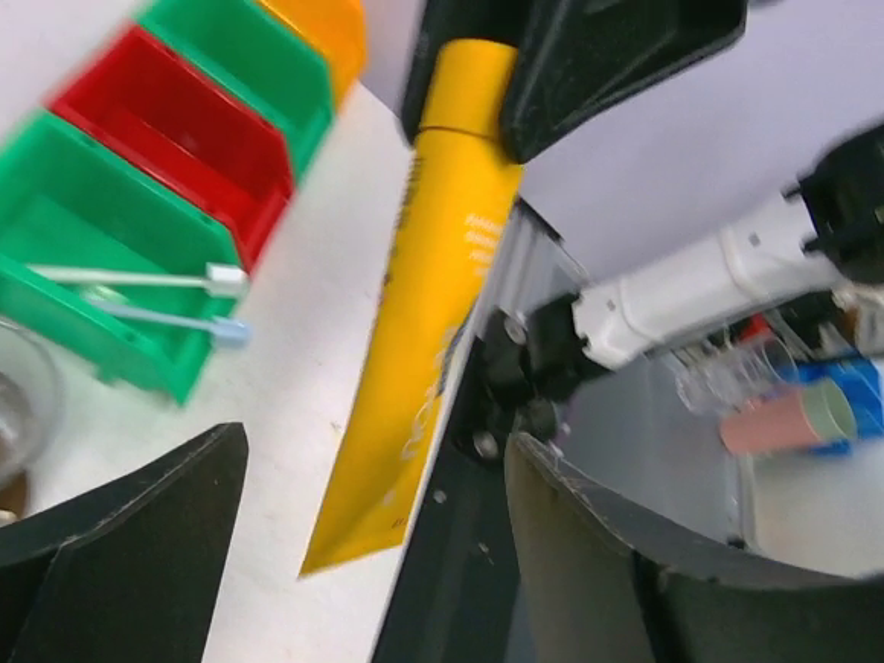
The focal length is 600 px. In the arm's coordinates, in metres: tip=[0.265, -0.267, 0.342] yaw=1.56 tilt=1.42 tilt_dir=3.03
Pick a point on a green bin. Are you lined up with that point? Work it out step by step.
Green bin: at (55, 198)
Going straight down, the gripper lands at: (335, 462)
Gap right in the image ≈ -0.103 m
Gap up in the image ≈ 0.268 m
Image right, in the arm's axes = (cos(yaw), sin(yaw)) = (cos(1.56), sin(1.56)) = (0.011, 1.000)
Image up, in the arm's axes = (-sin(yaw), cos(yaw)) = (-1.000, 0.011)
Move = gap right · image right + gap up · image up = -0.103 · (0.011, 1.000) + 0.268 · (-1.000, 0.011) = (-0.269, -0.100) m
New position = tip + move = (0.265, -0.267) + (-0.269, -0.100) = (-0.004, -0.367) m
Length of the move = √((-0.269)² + (-0.100)²) = 0.287 m
Lined up (within 0.02 m)? 0.287 ≥ 0.02, so no
